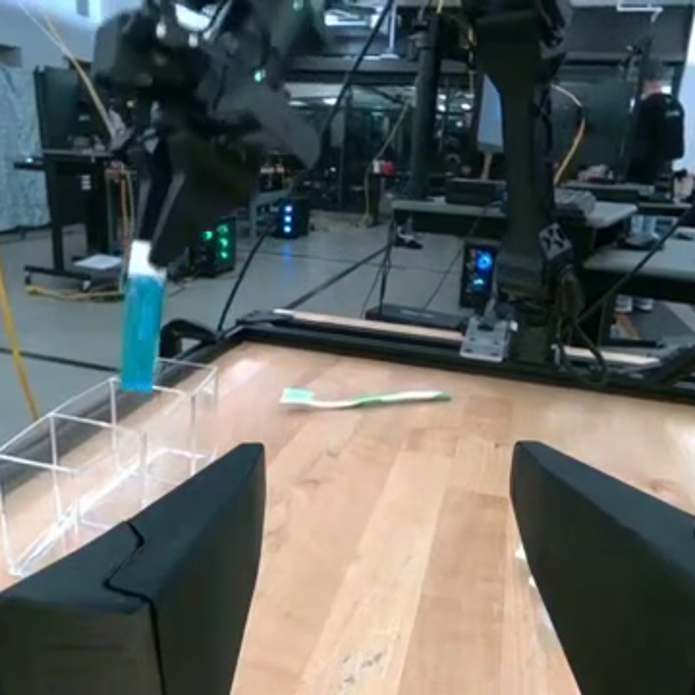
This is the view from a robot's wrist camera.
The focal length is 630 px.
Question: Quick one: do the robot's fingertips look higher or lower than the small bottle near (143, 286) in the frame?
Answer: lower

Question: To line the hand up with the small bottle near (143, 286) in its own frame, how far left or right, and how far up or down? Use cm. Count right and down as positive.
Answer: (-12.0, 3.4)

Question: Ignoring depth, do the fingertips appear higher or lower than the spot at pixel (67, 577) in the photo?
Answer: higher

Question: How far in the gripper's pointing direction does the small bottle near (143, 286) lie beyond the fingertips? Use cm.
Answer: 26.6

